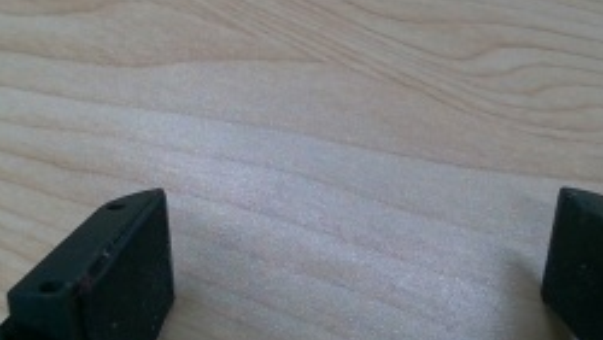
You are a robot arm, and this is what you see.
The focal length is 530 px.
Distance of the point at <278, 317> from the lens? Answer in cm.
10.1
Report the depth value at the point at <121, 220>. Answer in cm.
7.8
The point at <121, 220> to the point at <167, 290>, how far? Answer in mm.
26
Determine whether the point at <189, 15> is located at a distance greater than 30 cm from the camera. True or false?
false
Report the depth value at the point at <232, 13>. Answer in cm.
14.4
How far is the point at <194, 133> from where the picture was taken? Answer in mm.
124
